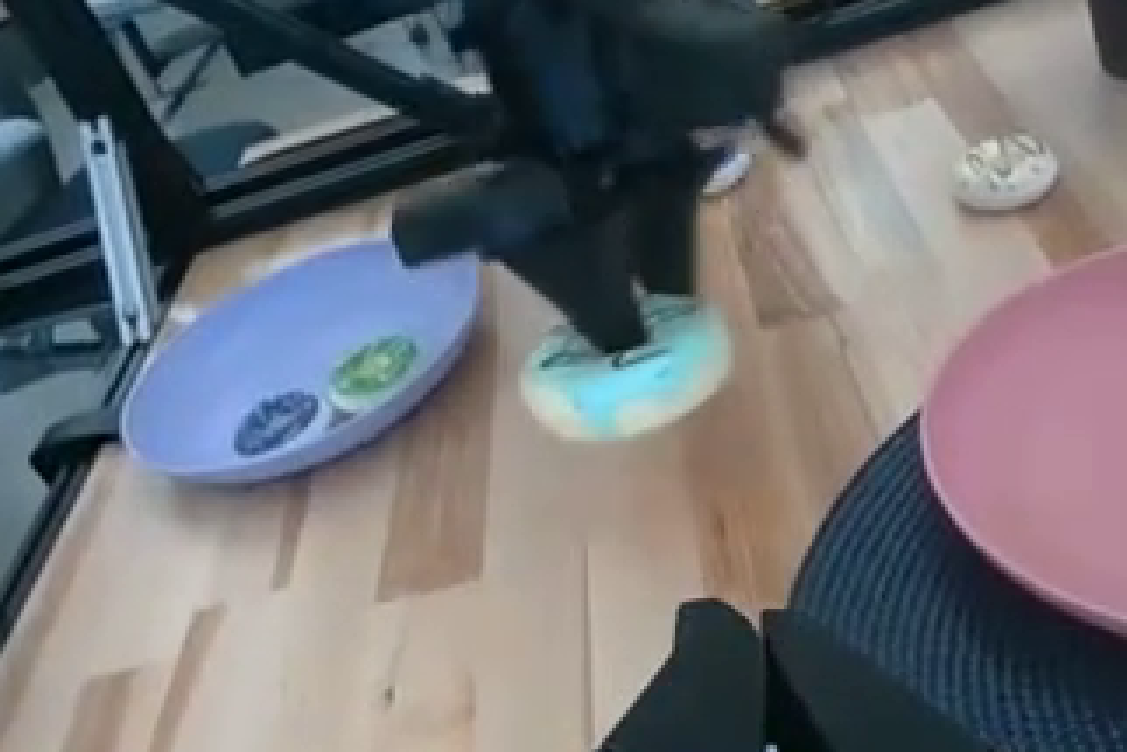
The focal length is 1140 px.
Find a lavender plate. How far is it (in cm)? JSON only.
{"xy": [229, 410], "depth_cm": 58.8}
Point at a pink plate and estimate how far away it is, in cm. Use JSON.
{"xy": [1076, 452], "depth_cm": 38.7}
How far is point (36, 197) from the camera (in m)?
1.431
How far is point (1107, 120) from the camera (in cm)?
57.4
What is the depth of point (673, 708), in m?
0.082
